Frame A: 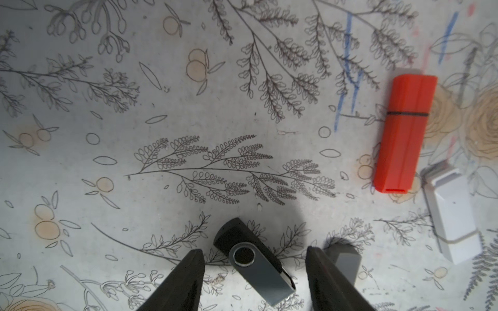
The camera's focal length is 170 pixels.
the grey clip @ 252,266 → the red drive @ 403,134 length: 9.8cm.
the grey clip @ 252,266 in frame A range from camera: 9.2cm.
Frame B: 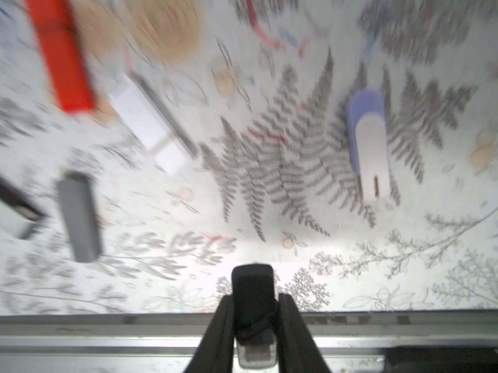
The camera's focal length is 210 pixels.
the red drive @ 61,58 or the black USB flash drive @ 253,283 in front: The black USB flash drive.
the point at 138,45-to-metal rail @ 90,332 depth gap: 5.7cm.
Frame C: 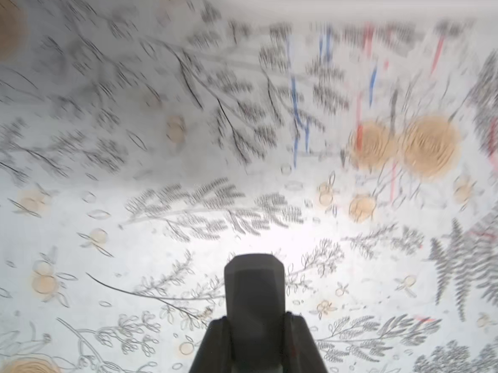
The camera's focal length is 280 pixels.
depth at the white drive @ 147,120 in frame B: 11.8cm.
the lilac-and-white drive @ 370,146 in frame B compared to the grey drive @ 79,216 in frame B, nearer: The lilac-and-white drive.
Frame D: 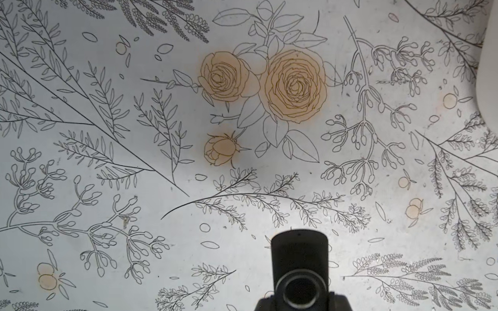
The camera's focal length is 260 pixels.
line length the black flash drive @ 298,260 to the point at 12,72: 17.9cm.
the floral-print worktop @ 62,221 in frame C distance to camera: 16.5cm.
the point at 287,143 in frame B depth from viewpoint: 12.4cm.
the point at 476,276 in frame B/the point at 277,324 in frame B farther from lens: The point at 476,276 in frame B.
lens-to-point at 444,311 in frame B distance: 15.1cm.
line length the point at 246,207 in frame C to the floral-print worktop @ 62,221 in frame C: 10.7cm.
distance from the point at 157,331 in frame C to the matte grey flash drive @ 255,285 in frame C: 13.1cm.
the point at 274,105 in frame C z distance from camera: 16.4cm.
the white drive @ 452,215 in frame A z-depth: 9.5cm.
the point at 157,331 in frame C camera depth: 19.0cm.
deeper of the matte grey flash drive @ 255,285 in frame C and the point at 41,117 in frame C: The point at 41,117 in frame C.
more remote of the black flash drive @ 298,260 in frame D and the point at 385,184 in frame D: The point at 385,184 in frame D.
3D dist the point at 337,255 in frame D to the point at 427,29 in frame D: 14.1cm.
